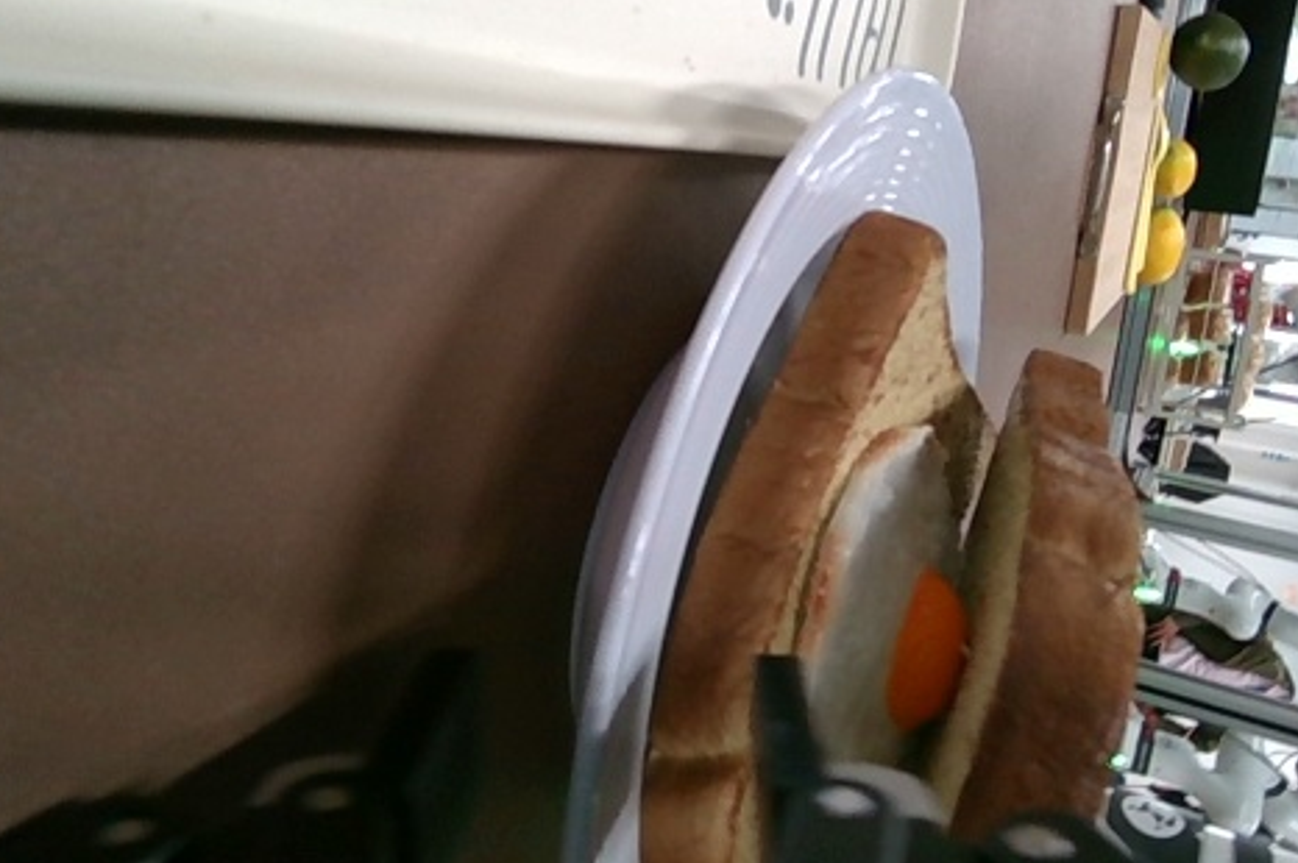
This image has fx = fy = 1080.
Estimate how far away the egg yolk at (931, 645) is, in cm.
22.6
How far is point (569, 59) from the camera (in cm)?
16.2
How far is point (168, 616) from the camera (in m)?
0.115
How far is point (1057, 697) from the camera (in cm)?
16.6
